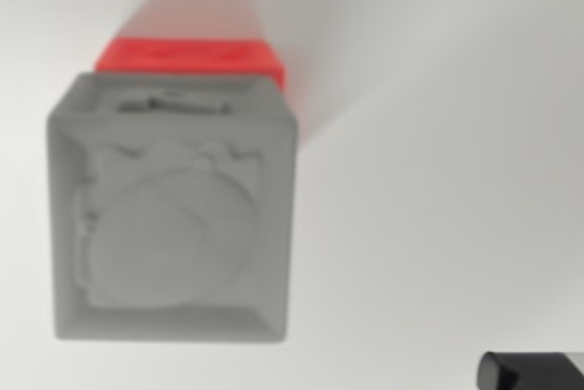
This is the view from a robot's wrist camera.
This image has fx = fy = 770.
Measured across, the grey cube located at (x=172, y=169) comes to 5.3 centimetres.
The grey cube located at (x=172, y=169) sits 16.8 centimetres from the camera.
